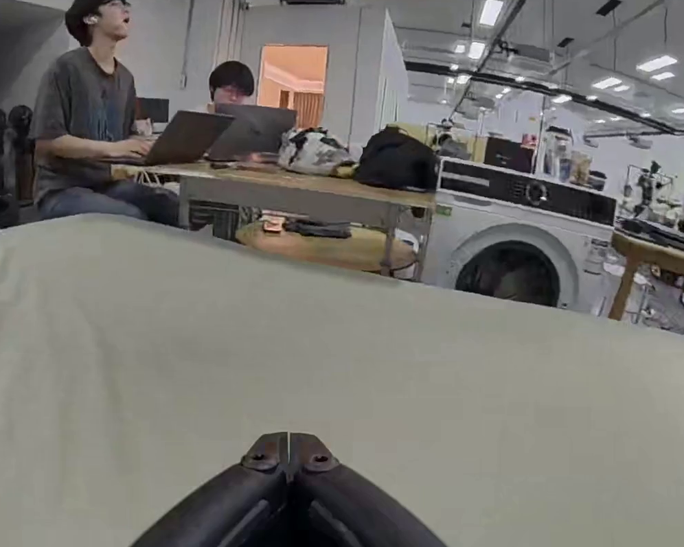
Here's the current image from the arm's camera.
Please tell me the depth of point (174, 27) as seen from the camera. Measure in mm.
4898 millimetres
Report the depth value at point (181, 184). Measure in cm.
131.9 centimetres
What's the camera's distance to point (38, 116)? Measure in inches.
38.8 inches
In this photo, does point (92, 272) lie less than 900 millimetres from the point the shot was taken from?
Yes
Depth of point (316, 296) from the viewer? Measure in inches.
28.6 inches
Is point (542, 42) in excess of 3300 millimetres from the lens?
Yes
